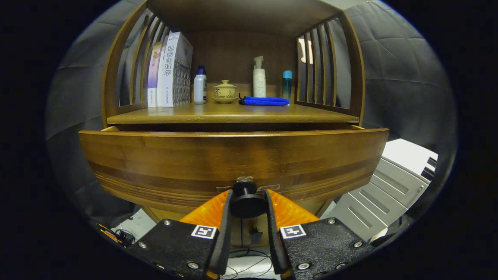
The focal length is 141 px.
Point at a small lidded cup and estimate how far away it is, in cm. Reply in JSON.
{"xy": [224, 91], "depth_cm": 39.9}
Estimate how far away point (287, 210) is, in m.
0.09
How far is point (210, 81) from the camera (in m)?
0.49
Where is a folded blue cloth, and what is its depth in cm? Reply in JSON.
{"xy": [265, 101], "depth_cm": 38.1}
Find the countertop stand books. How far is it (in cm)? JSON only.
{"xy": [168, 72], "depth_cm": 28.3}
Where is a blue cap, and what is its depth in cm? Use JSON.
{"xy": [201, 70], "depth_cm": 36.9}
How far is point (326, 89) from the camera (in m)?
0.35
